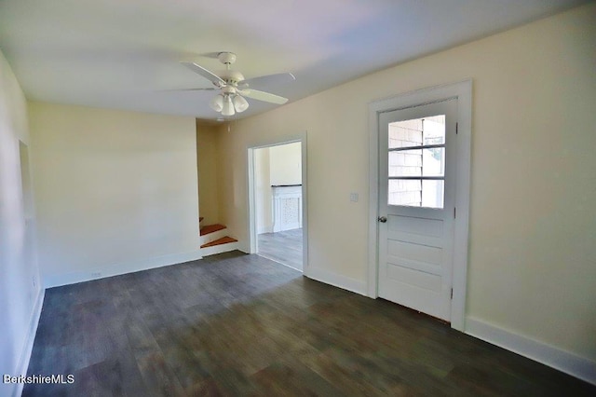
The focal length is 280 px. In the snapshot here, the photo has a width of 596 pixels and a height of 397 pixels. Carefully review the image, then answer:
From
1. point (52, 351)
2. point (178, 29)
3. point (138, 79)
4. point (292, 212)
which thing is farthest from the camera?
point (292, 212)

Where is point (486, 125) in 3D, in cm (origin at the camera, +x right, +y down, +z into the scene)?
(159, -62, 239)

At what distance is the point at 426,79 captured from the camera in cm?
273

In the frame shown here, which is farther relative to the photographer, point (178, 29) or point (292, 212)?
point (292, 212)

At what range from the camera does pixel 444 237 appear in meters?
2.74

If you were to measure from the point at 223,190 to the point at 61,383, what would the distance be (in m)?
4.34

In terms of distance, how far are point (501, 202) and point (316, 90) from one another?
95.4 inches

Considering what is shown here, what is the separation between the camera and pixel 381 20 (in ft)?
6.58

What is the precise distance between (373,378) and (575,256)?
1678 mm

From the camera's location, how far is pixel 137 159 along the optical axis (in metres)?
4.53

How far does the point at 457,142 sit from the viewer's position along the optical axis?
256cm

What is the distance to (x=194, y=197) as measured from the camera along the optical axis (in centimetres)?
515

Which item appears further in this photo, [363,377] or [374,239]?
[374,239]

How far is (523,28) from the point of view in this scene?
2.14 metres

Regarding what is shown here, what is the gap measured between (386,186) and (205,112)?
3154mm

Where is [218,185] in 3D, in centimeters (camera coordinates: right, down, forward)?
(-178, -28, 635)

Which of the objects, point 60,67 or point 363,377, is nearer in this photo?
point 363,377

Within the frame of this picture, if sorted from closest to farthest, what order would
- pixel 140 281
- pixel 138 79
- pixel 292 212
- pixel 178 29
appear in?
pixel 178 29
pixel 138 79
pixel 140 281
pixel 292 212

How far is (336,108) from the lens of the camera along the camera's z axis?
3582 mm

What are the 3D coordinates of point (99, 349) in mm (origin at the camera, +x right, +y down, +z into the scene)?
(-1743, 1318, 2492)

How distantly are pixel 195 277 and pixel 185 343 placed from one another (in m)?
1.78

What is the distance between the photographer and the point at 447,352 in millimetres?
2324

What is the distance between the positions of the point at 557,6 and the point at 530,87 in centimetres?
51
